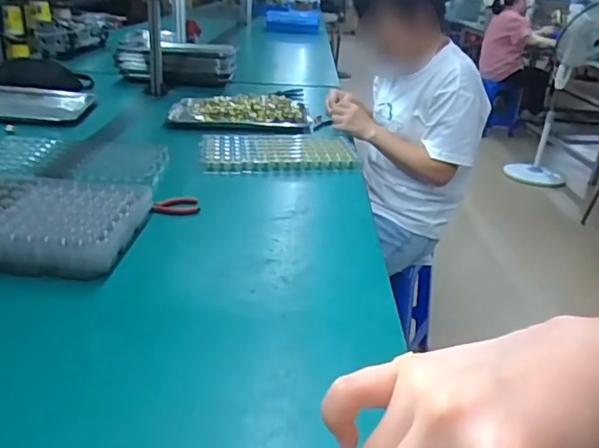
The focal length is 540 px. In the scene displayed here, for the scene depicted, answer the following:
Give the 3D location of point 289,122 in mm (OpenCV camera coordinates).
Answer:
(-26, -257, 1369)

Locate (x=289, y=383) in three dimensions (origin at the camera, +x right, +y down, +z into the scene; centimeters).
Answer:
(-1.0, 16.0, 54.8)

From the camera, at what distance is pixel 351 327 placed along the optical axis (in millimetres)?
642

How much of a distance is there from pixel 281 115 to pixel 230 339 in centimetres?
89.0

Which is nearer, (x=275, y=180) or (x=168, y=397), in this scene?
(x=168, y=397)

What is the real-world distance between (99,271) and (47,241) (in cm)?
7.5

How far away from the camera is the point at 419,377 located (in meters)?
0.23

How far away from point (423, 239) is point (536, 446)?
1.17 m

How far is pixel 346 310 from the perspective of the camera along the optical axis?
0.68m

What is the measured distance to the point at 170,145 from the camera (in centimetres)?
118.1

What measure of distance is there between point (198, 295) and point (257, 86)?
1200mm

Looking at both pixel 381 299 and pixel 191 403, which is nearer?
pixel 191 403

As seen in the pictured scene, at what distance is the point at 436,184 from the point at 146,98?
88.0 cm

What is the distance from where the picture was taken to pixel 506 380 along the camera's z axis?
0.700 feet

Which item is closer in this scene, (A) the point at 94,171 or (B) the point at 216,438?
(B) the point at 216,438

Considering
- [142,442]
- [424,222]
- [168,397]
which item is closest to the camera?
[142,442]

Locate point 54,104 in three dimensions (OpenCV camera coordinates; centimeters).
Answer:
(-64.1, -31.2, 142.3)

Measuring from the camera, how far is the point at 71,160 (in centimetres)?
103.2

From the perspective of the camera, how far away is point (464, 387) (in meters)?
0.21

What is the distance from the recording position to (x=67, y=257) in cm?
67.9

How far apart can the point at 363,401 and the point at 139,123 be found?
1.22 meters

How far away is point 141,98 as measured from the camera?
1594 mm

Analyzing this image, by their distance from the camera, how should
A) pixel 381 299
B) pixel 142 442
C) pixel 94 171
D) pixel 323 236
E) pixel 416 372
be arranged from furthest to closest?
pixel 94 171 → pixel 323 236 → pixel 381 299 → pixel 142 442 → pixel 416 372
